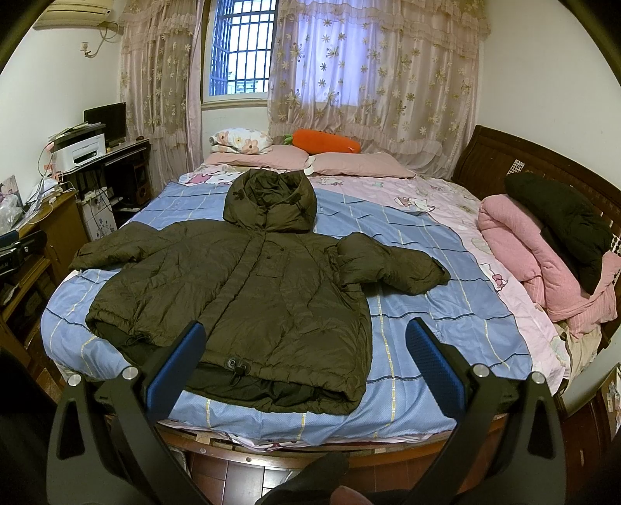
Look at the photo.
closest to cam between point (351, 313) and point (448, 109)?
point (351, 313)

does point (301, 309) sit closer to the lens than point (181, 395) does
(Y/N)
N

point (223, 389) further than 60 cm from cam
(Y/N)
N

what depth is point (233, 273) at
(Unit: cm)
56.7 cm

Report the depth value at point (387, 219). (Unit: cm)
89.6 cm

What distance separates point (223, 389) from point (181, 395) (cm)?
8.4 cm

